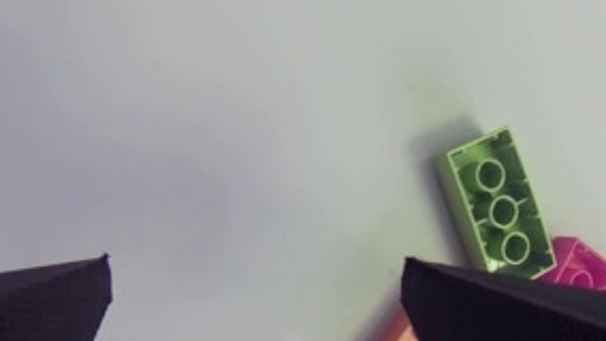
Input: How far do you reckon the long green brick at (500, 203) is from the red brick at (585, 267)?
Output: About 2.1 inches.
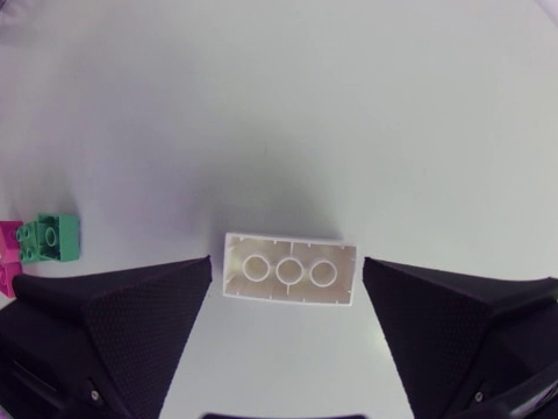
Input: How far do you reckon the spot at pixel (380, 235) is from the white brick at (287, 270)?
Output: About 2.4 inches.
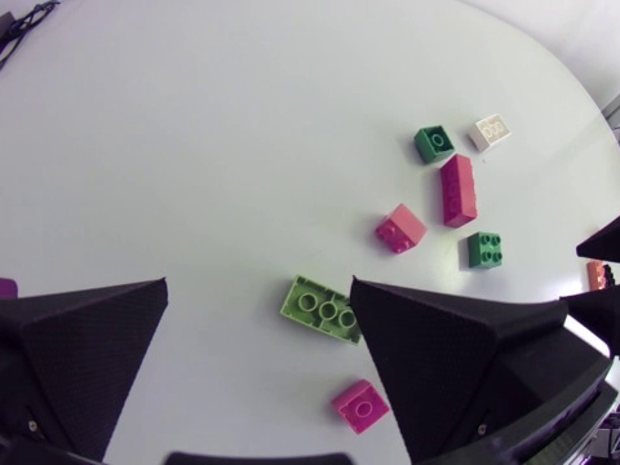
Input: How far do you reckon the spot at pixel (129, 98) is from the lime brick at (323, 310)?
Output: About 11.4 inches.
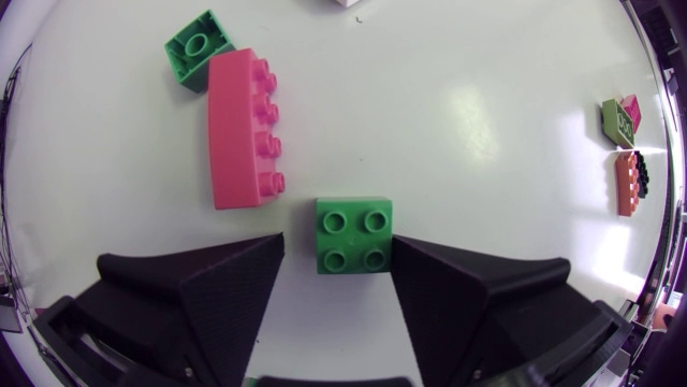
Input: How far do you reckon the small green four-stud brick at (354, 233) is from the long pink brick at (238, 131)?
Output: About 2.6 inches.
